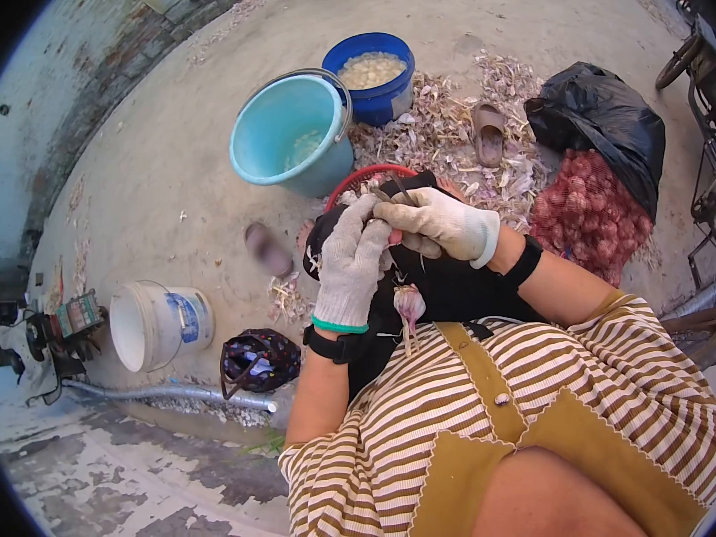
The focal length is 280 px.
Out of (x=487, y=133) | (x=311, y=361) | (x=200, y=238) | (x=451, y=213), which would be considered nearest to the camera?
(x=451, y=213)

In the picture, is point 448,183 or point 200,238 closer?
point 448,183

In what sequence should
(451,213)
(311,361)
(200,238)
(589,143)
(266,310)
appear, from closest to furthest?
(451,213), (311,361), (589,143), (266,310), (200,238)

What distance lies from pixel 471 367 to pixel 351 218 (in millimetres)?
185

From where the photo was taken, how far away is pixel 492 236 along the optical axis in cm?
25.4

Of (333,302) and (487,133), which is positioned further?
(487,133)

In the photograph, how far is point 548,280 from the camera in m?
0.249

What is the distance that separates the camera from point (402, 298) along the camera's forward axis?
397 mm

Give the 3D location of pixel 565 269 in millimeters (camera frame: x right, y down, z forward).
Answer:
(227, 1, 240)

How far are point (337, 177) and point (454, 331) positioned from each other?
613 mm

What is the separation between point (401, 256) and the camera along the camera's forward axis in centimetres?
42.9

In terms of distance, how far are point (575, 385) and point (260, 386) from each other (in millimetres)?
818

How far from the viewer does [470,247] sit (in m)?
0.276

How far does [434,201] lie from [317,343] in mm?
200

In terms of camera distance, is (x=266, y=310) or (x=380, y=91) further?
(x=266, y=310)

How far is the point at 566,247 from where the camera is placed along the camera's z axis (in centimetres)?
63.0

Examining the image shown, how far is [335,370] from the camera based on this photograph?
0.295 meters

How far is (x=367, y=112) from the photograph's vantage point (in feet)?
2.477

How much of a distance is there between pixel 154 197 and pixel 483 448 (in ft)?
5.027

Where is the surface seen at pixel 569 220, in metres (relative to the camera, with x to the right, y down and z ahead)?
(0.578, -0.135, 0.586)

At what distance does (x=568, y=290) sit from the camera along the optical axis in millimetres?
240

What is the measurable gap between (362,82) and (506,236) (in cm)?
69.2

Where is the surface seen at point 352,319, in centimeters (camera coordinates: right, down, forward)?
(-0.5, 5.4, 29.0)
